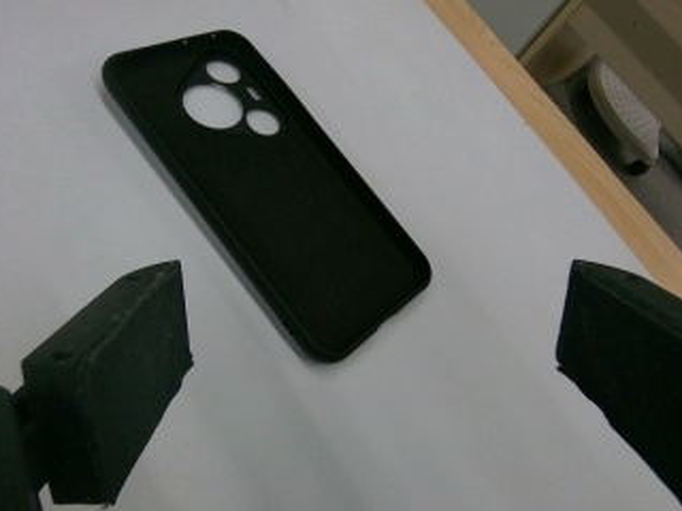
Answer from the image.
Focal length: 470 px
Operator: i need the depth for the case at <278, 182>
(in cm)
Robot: around 21.8cm
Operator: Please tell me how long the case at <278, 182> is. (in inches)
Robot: around 6.7in
